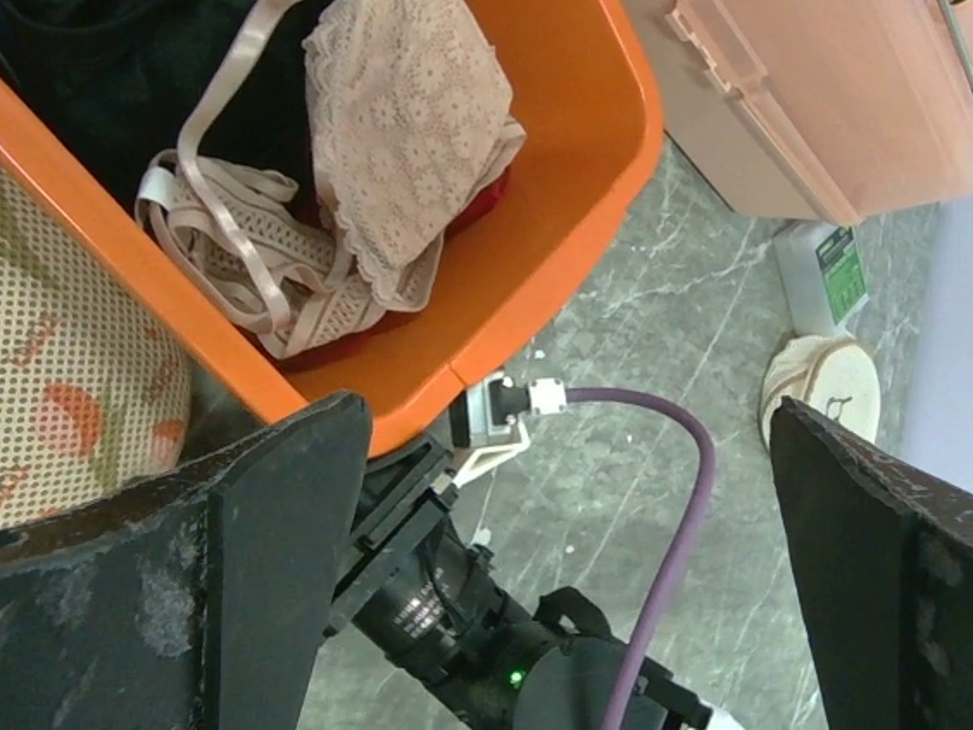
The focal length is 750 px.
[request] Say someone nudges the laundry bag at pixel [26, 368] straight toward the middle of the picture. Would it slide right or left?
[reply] Right.
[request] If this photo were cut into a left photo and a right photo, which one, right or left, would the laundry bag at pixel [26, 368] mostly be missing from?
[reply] Right.
